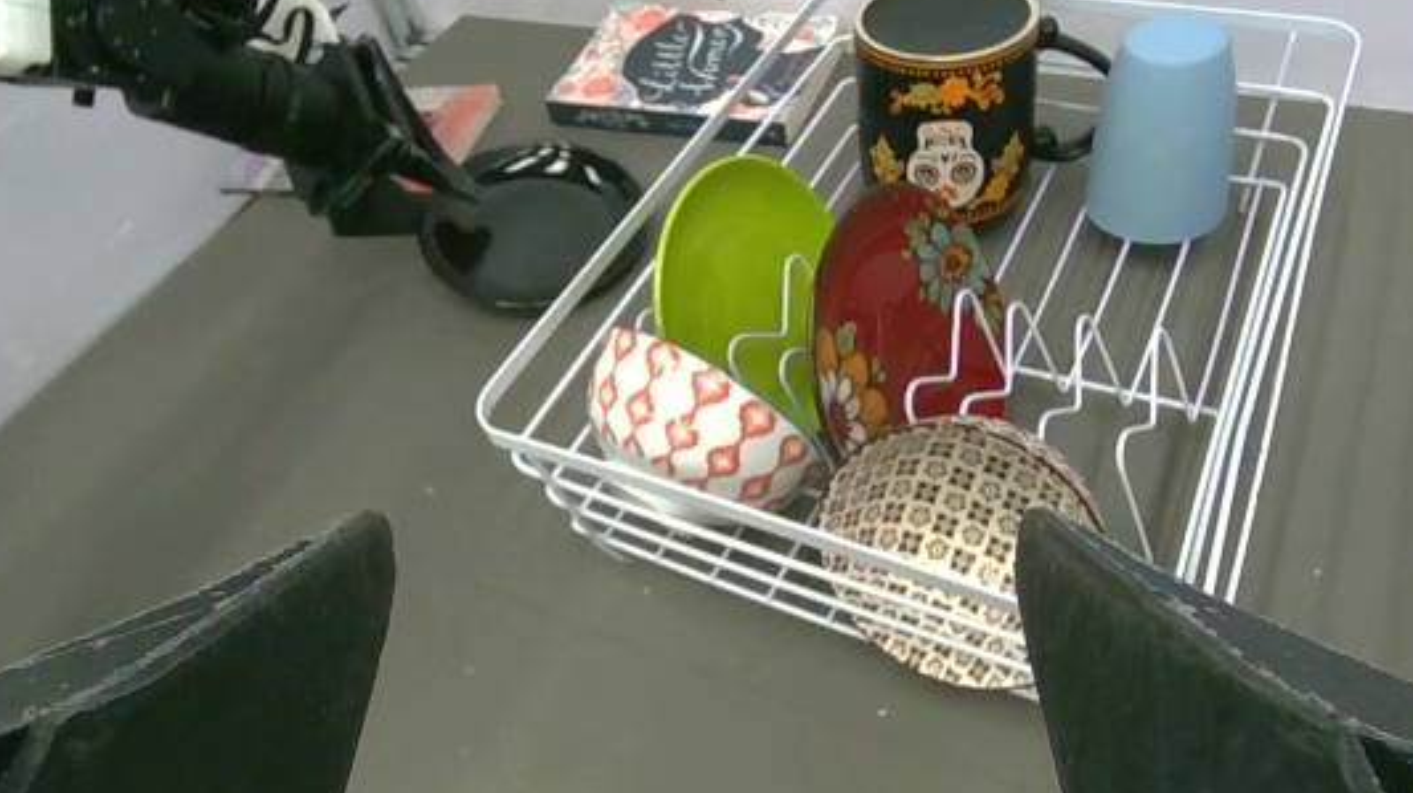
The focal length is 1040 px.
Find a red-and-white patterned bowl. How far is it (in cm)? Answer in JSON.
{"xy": [666, 415], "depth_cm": 42.7}
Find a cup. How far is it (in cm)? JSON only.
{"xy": [1162, 163], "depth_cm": 56.3}
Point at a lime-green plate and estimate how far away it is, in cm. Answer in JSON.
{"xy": [748, 210], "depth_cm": 52.1}
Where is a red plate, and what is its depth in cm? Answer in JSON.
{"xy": [902, 255], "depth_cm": 49.4}
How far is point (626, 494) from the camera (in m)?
0.47
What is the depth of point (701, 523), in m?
0.47
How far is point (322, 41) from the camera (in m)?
0.64
